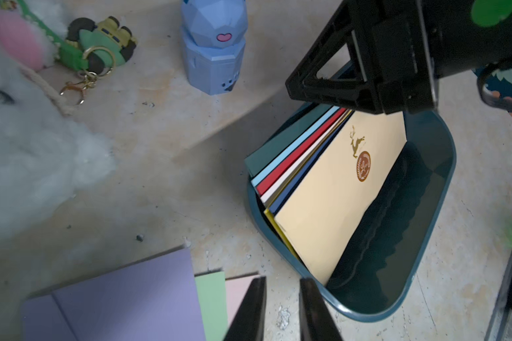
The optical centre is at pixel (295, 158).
hey, could you tell me where the green envelope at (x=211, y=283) is compared to the gripper's fingertips? i'd like x, y, z in cm, with the camera's axes being x right, y down, z forward.
(-6.6, 5.0, 10.1)
